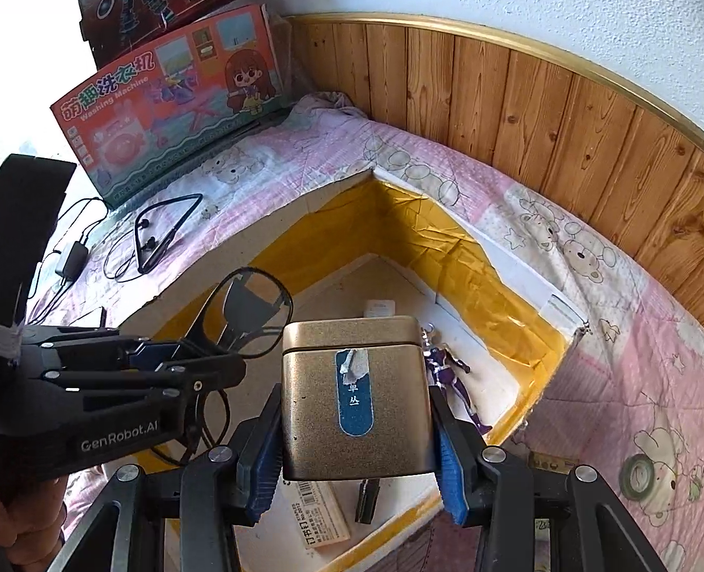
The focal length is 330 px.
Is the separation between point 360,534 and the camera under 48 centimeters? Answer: Yes
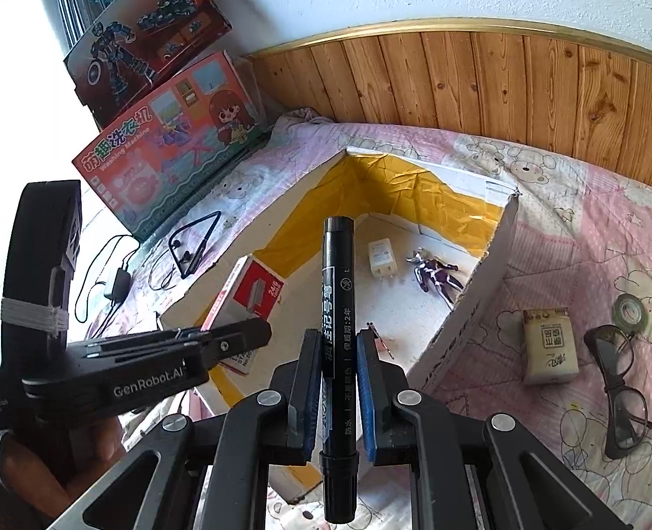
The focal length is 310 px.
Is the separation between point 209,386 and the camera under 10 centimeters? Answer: No
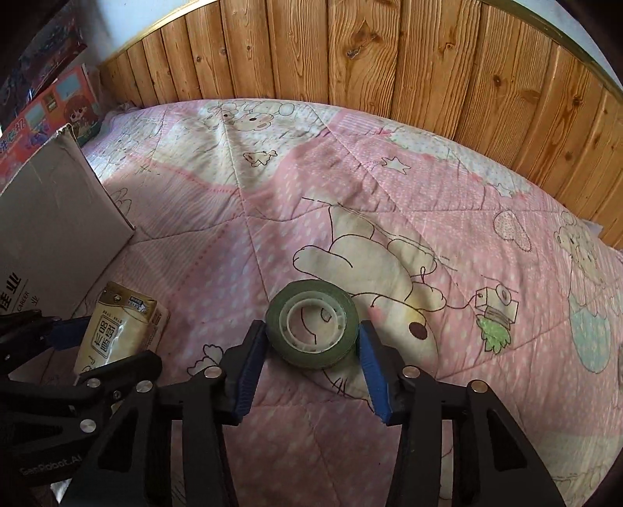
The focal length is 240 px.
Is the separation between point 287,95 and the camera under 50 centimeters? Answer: Yes
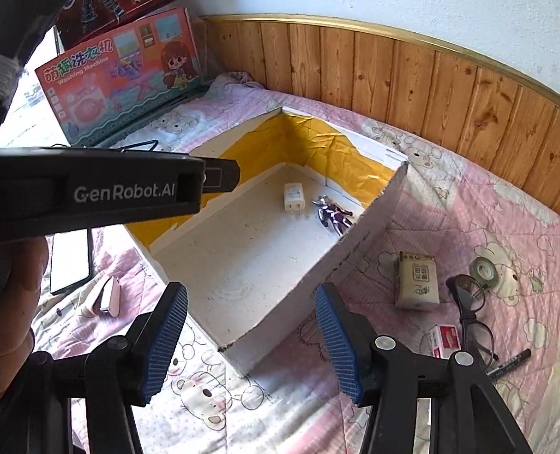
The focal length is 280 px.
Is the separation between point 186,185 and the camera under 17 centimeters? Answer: Yes
